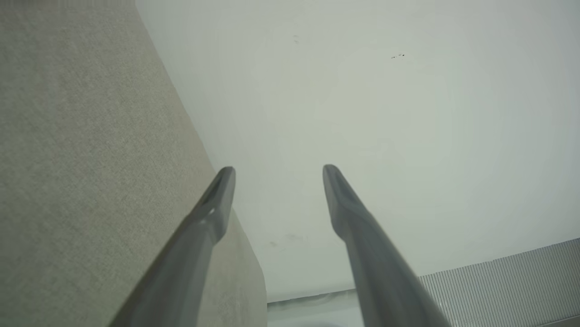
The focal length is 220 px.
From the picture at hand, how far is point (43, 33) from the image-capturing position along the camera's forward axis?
0.522 feet

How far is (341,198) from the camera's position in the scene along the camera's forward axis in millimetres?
84

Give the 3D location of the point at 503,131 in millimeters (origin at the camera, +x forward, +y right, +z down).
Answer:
(688, 701, -84)

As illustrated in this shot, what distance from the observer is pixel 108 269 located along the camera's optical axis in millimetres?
180

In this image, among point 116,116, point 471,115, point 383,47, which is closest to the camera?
point 116,116

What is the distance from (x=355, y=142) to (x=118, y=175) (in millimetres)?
611

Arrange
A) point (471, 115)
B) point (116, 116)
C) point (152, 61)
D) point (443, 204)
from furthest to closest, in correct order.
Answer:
point (443, 204) → point (471, 115) → point (152, 61) → point (116, 116)

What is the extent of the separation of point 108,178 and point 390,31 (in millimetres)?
622

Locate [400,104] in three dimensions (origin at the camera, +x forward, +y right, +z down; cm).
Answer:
(63.2, 32.6, -15.3)

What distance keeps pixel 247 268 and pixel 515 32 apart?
91.1 cm

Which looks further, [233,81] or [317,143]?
[317,143]

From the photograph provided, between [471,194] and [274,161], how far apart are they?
73.0 centimetres

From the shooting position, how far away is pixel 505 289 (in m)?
0.948

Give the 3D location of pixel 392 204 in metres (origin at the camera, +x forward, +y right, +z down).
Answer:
(0.818, 0.389, 0.174)

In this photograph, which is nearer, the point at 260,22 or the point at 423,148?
the point at 260,22

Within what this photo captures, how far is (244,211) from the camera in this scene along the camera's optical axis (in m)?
0.801

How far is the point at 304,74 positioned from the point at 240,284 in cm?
50.9

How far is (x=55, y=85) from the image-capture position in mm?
163

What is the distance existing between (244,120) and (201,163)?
0.254 m

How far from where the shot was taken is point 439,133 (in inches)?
27.25

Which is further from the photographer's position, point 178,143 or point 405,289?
point 178,143

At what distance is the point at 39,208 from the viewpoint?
13.9 centimetres

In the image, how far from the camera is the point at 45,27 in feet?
0.529
